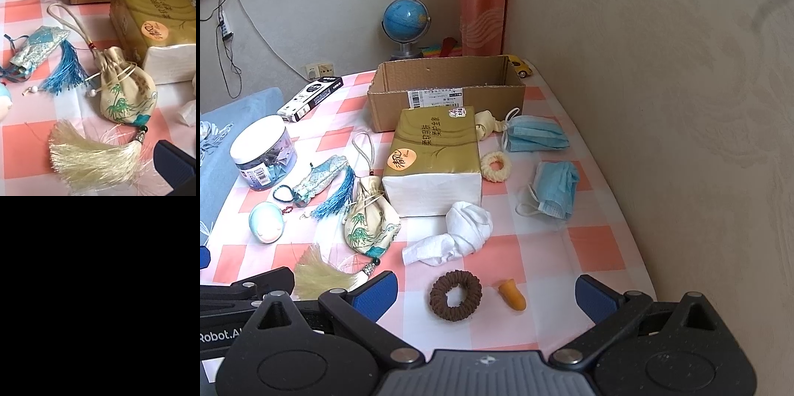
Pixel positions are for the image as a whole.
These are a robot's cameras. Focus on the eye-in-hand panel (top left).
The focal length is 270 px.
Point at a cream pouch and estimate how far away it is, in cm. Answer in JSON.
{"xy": [123, 96], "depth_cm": 27.5}
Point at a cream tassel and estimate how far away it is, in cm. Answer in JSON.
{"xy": [94, 160], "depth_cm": 23.7}
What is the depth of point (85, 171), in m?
0.23
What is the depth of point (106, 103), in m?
0.27
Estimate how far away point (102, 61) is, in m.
0.30
